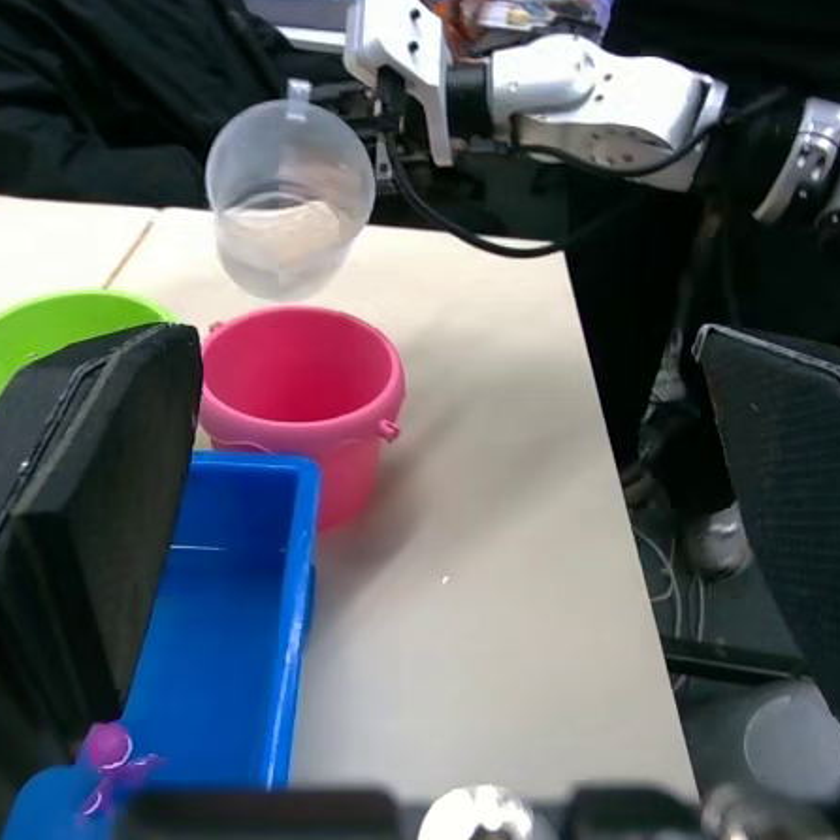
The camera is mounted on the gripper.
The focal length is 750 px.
Q1. Need depth of the cup at (290, 191) from the camera.
A1. 41.1 cm.

Q2. need width of the cup at (290, 191)
A2. 9.9 cm.

